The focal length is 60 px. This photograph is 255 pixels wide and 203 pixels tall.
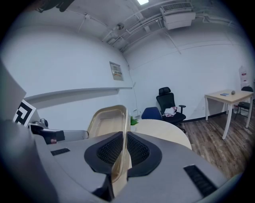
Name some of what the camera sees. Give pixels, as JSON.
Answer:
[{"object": "container", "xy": [107, 121]}]

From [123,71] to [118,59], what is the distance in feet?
1.51

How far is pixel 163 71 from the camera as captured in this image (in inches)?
58.04

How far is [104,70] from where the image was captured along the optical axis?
3.906ft

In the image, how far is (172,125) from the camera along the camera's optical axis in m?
0.52

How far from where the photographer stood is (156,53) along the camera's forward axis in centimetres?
144.1

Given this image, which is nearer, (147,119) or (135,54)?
(147,119)

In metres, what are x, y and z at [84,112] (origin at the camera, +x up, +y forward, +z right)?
(-0.190, 0.890, -0.710)

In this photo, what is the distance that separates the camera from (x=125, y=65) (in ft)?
6.40

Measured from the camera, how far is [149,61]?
1621 mm

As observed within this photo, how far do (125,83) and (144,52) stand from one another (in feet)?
4.10

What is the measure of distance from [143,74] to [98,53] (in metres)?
1.40

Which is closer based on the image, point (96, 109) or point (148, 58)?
point (96, 109)

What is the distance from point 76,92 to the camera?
0.84 metres

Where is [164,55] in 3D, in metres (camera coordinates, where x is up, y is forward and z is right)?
(1.320, 1.342, 1.093)

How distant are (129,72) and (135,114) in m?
1.47

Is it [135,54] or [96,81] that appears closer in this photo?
[96,81]

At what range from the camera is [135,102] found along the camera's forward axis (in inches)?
82.11
